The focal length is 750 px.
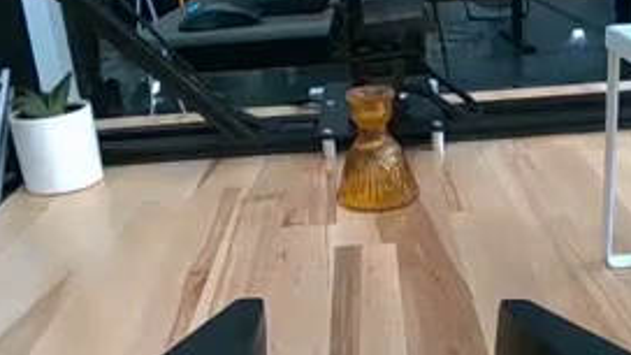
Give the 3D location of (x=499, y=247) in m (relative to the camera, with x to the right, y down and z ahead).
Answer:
(0.132, 0.050, 0.539)

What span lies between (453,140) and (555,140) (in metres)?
0.099

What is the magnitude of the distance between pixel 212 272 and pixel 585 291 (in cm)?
25.3

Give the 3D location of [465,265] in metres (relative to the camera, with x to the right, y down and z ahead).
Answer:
(0.103, 0.061, 0.517)

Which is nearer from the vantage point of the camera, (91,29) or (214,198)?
(214,198)

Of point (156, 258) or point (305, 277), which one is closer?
point (305, 277)

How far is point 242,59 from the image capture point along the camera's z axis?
1.134 metres

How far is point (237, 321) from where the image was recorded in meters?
0.096

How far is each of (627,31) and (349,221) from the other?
25.9 centimetres

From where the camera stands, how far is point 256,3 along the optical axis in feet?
4.042

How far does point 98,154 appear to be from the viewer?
0.762 metres

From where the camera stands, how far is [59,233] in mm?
636

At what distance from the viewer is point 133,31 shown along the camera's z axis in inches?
30.25

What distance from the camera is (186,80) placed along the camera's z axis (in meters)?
0.781

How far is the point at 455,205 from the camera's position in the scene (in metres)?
0.614

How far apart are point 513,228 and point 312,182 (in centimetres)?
20.2

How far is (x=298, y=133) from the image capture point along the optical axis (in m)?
0.786

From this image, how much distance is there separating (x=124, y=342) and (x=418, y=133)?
15.49 inches

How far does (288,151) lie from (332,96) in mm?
83

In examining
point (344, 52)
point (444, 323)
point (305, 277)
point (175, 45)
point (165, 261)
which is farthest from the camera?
point (175, 45)

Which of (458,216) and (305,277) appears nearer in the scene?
(305,277)

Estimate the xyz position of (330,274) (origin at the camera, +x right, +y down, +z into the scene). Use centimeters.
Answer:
(1.1, 6.7, 52.0)

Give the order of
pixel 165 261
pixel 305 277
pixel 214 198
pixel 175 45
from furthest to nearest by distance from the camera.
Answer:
1. pixel 175 45
2. pixel 214 198
3. pixel 165 261
4. pixel 305 277
